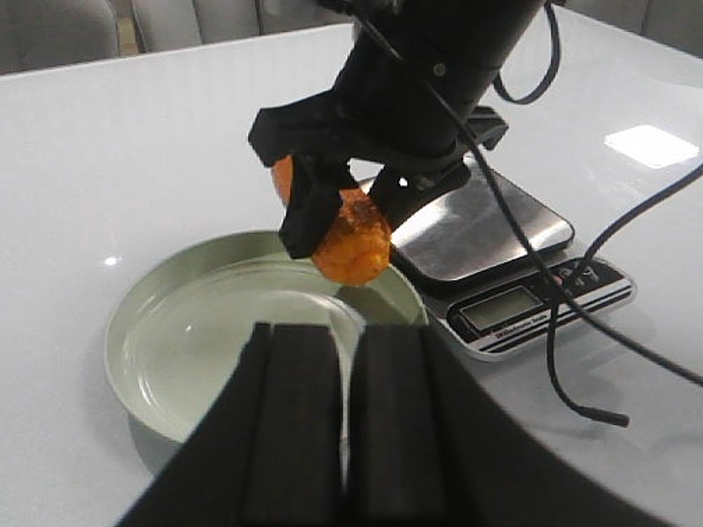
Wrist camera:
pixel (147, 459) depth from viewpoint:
38.0cm
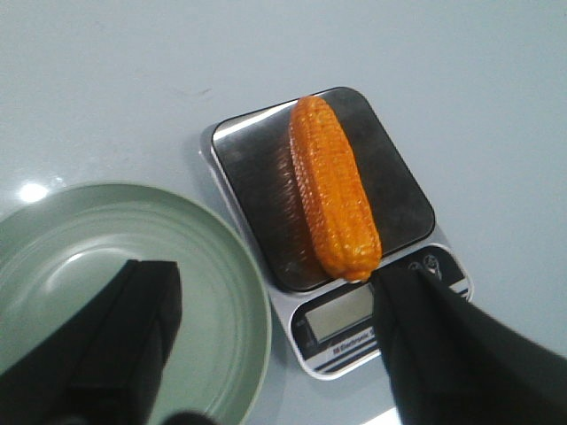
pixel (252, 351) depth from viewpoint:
28.0cm
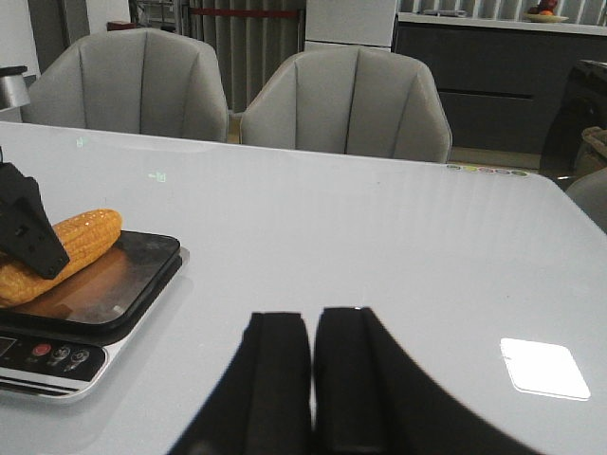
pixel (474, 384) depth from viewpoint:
36.4cm
